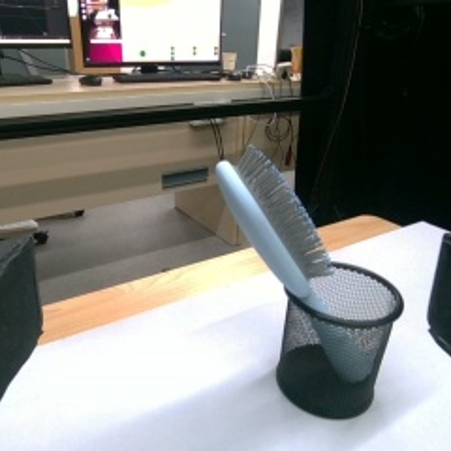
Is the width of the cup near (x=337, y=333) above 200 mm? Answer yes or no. no
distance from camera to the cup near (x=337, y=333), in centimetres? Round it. The cup near (x=337, y=333) appears at a camera distance of 29 cm.
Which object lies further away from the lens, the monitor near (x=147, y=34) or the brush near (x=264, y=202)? Comparing the monitor near (x=147, y=34) with the brush near (x=264, y=202), the object at greater depth is the monitor.
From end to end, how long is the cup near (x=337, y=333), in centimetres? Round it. Tip to tip, the cup near (x=337, y=333) measures about 13 cm.
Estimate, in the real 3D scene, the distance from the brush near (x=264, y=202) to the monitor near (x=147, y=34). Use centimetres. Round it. As the crow flies, the brush near (x=264, y=202) to the monitor near (x=147, y=34) is 165 cm.
